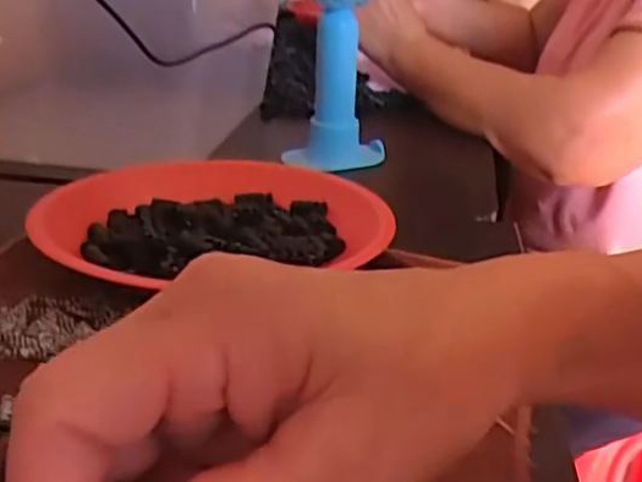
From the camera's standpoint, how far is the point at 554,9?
1.014 meters

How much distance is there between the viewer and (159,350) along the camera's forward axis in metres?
0.153

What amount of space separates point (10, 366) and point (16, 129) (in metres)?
0.653

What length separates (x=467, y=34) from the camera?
1.083 meters

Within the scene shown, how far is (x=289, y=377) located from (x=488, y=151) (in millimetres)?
593

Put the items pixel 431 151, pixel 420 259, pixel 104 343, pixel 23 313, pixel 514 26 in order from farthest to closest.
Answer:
pixel 514 26, pixel 431 151, pixel 420 259, pixel 23 313, pixel 104 343

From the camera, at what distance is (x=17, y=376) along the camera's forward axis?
332mm

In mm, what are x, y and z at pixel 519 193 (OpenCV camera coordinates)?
(236, -56, 902)

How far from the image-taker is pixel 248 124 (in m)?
0.762

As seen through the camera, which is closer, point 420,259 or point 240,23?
point 420,259

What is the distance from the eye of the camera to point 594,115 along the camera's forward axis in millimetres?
620

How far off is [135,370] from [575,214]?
2.321 ft

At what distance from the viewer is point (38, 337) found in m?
0.353

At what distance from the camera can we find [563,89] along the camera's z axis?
638 millimetres

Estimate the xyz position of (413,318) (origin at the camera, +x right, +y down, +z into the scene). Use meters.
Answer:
(0.021, 0.017, 0.171)

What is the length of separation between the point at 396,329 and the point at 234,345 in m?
0.036

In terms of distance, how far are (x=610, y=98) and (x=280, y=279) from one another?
53.2 cm

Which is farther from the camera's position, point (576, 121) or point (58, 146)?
point (58, 146)

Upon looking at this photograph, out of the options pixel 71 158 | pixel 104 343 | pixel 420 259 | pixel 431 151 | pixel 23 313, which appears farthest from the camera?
pixel 71 158

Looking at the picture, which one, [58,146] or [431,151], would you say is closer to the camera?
[431,151]

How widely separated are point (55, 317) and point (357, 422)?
248 millimetres

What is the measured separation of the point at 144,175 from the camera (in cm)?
49.9

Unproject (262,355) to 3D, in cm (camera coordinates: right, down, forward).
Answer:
(-1.2, 2.3, 15.7)
